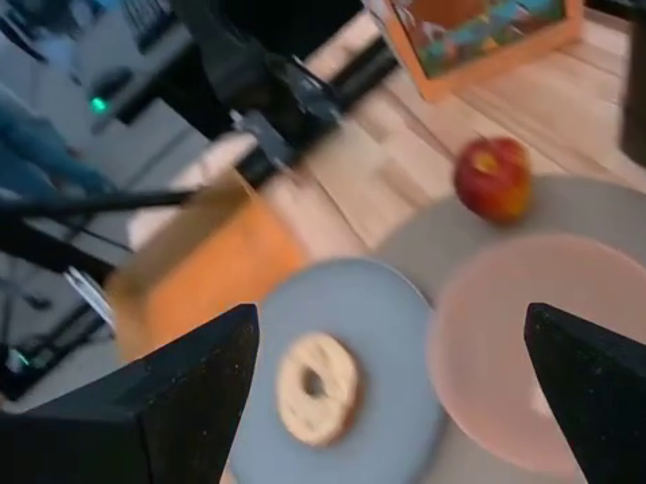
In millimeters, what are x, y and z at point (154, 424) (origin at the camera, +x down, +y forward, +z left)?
(26, 63, 24)

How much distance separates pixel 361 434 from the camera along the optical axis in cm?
40.4

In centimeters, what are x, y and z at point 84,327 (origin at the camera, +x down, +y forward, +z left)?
(13.8, 73.2, 38.2)

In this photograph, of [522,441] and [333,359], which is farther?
[333,359]

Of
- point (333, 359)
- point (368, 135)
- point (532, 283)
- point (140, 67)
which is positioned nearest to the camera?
point (532, 283)

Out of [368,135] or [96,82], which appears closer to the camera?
[368,135]

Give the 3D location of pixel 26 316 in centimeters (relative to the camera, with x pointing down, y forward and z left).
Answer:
(46.7, 287.2, 184.8)

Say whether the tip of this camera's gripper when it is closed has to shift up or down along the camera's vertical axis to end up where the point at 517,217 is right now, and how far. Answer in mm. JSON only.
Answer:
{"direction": "up", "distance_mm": 45}

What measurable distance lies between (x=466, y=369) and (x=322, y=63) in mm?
588

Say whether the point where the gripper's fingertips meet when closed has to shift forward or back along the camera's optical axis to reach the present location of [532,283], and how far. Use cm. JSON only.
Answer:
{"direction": "forward", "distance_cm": 25.0}

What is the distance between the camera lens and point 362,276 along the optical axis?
48.3 cm

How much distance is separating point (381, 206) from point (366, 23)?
1.264 feet

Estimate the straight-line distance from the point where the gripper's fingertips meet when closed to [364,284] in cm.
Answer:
37.3

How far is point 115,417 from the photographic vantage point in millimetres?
57

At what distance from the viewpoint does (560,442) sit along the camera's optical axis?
0.304 metres

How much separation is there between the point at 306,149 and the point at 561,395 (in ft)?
1.968

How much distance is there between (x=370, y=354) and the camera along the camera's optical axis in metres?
0.438

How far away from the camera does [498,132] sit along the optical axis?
490 millimetres

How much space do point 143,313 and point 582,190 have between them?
1.933ft

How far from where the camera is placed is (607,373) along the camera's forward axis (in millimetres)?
74

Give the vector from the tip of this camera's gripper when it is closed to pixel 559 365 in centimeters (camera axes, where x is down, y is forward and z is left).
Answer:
(0.7, -1.9, -3.1)

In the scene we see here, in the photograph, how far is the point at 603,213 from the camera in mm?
384

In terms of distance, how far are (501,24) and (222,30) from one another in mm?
323

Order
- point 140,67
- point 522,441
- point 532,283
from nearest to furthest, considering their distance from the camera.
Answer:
point 522,441
point 532,283
point 140,67

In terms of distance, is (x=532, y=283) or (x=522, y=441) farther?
(x=532, y=283)

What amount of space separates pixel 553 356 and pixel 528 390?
0.980 ft

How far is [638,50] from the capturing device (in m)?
0.303
